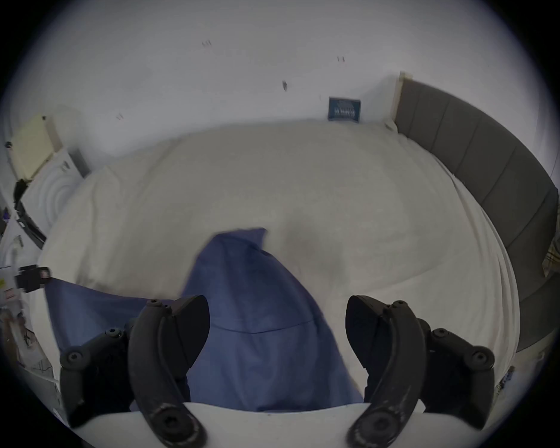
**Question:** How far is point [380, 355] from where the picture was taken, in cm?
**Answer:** Roughly 5.5 cm

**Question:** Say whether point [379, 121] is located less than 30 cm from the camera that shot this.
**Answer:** No

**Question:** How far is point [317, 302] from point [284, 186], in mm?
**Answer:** Roughly 255 mm

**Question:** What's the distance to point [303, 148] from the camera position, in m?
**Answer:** Roughly 0.500 m

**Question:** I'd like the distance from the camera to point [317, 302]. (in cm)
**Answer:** Roughly 22.4 cm

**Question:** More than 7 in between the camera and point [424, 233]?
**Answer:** Yes

